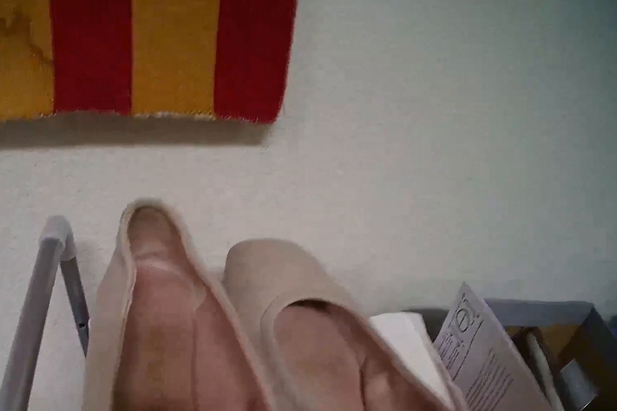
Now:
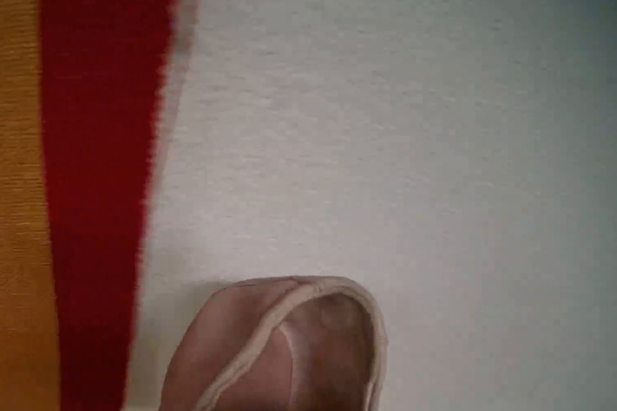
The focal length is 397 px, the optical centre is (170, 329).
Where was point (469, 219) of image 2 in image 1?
out of view
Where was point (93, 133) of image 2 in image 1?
out of view
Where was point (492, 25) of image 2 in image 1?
out of view
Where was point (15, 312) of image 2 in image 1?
out of view
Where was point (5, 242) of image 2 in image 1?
out of view
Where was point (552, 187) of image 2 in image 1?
out of view
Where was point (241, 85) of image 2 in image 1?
out of view
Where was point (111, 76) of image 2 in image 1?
out of view
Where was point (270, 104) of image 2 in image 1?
out of view
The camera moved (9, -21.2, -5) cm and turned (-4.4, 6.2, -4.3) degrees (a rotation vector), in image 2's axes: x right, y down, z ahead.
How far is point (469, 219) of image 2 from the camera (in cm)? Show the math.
Match in image 1: out of view, so can't triangulate
Depth by eye ≈ 19.4 cm
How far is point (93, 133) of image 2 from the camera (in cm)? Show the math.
Match in image 1: out of view, so can't triangulate
Depth by eye ≈ 14.6 cm
